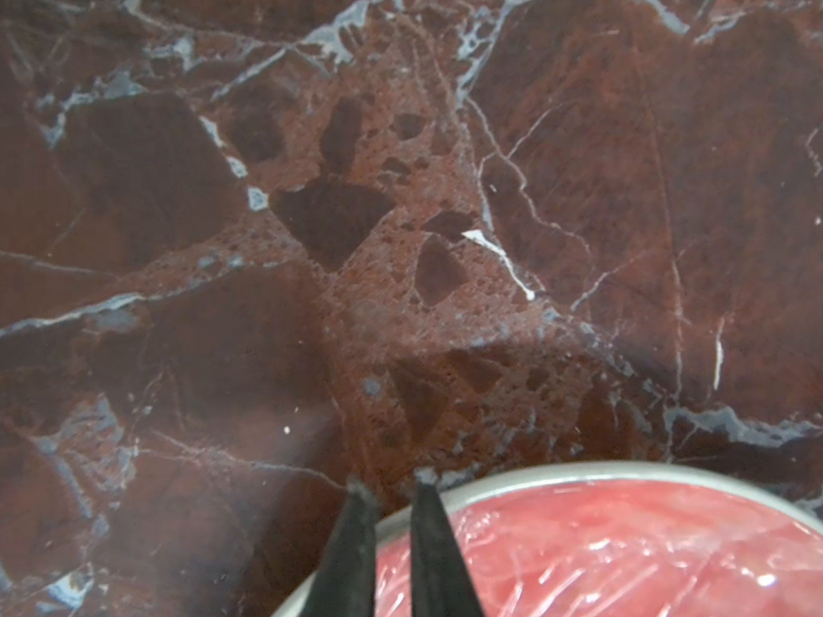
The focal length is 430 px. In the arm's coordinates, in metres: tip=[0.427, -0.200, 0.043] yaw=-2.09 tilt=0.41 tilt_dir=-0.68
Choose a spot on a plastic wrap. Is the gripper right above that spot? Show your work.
Plastic wrap: pixel (603, 565)
Where the gripper would land: (385, 440)
Error right in the image ≈ 0.059 m
Error up in the image ≈ -0.029 m
Image right, in the arm's axes = (cos(yaw), sin(yaw)) = (cos(-2.09), sin(-2.09)) = (-0.496, -0.868)
Image up, in the arm's axes = (-sin(yaw), cos(yaw)) = (0.868, -0.496)
Move = error right · image right + error up · image up = 0.059 · (-0.496, -0.868) + (-0.029) · (0.868, -0.496) = (-0.054, -0.037) m
New position = tip + move = (0.427, -0.200) + (-0.054, -0.037) = (0.373, -0.237) m
Distance to move = √((-0.054)² + (-0.037)²) = 0.065 m
Lined up (within 0.02 m)? 0.065 ≥ 0.02, so no
